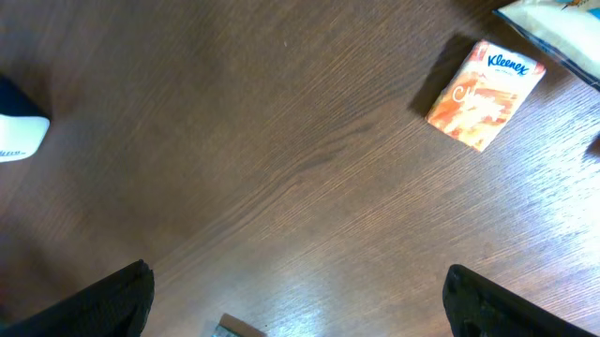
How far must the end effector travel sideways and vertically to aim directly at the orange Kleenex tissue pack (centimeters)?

It needs 15.4 centimeters to the right and 3.7 centimeters up.

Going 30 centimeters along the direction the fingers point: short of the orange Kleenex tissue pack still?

No.

